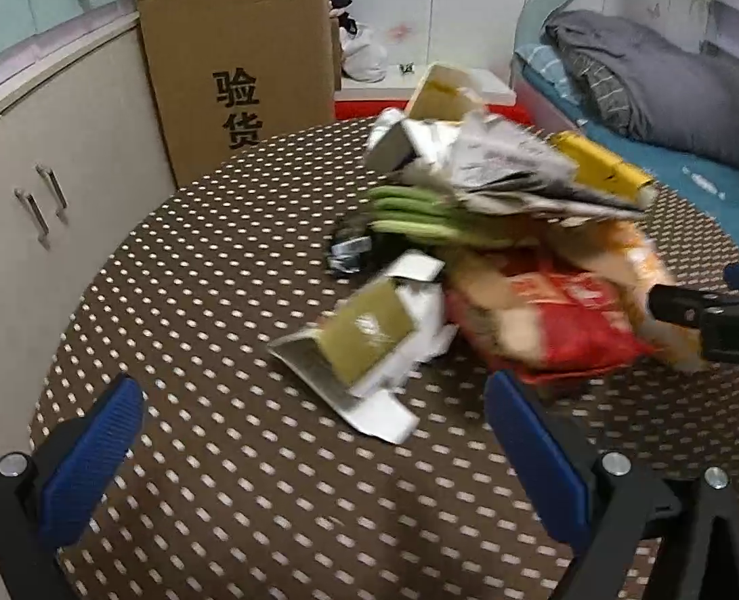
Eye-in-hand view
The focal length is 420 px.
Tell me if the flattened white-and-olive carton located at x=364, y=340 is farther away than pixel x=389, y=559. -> yes
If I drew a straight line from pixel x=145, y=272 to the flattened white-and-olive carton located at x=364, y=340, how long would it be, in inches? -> Straight line: 6.5 in.
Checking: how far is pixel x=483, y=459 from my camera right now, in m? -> It's roughly 0.183 m from the lens.
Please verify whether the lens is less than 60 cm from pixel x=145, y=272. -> yes
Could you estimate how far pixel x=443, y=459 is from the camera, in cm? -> Approximately 18.3 cm.
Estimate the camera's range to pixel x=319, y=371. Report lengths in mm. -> Depth: 209 mm.
